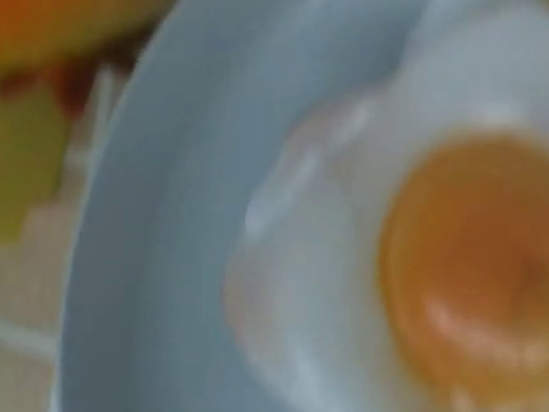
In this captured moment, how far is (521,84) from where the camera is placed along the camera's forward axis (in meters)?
0.177

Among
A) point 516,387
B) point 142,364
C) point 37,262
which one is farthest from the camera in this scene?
point 37,262

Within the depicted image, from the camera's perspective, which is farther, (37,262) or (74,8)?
(37,262)

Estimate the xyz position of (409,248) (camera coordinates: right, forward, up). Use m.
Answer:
(0.022, 0.186, -0.007)

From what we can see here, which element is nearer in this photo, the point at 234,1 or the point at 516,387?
the point at 516,387

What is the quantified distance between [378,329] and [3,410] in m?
0.098

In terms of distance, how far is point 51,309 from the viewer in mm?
243

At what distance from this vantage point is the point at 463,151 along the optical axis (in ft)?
0.595

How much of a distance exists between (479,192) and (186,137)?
0.063 metres

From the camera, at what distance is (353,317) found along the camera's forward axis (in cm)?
19.4

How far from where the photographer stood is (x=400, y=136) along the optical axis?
7.47 inches

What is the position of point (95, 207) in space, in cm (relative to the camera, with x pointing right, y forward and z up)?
(-3.4, 21.9, 0.0)

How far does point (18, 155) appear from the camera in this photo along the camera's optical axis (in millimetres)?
237

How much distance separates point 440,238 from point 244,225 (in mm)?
40

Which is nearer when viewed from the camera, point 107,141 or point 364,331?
point 364,331

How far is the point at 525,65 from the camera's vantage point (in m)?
0.177

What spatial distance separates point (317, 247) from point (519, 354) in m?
0.042

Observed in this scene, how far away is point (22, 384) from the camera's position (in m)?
0.246

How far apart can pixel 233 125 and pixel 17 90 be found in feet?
0.149

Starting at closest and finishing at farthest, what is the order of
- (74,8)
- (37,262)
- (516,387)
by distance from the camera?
(516,387) → (74,8) → (37,262)

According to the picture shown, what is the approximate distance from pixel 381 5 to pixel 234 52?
30 mm

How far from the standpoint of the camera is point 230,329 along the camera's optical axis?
214 millimetres

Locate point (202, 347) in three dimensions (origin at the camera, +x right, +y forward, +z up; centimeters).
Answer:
(-1.4, 21.8, -2.7)
